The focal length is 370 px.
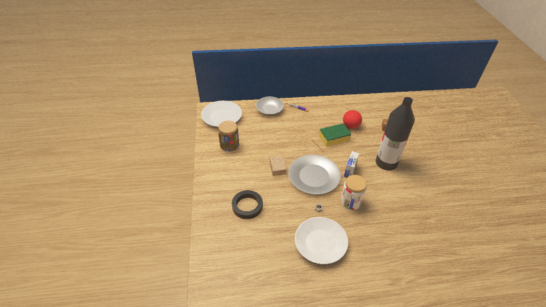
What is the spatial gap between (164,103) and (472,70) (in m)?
2.11

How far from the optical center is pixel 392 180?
1.39 m

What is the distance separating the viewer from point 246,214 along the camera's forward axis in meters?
1.24

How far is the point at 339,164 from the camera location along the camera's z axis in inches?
56.69

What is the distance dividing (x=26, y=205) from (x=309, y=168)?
1762 millimetres

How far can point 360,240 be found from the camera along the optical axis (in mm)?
1205

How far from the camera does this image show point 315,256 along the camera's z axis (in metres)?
1.16

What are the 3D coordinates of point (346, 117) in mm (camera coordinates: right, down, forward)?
(312, -153, 1548)

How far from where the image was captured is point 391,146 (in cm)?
133.3

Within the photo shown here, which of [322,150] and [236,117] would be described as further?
[236,117]

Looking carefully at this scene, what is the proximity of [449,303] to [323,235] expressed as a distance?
1.371 feet

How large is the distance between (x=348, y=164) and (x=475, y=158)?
55.9 centimetres

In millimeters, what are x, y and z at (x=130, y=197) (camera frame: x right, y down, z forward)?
(-850, 266, 2222)

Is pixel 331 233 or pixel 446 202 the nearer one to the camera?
pixel 331 233

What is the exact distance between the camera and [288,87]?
6.333 ft

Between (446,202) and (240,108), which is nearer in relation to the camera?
(446,202)

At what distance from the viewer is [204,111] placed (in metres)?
1.62
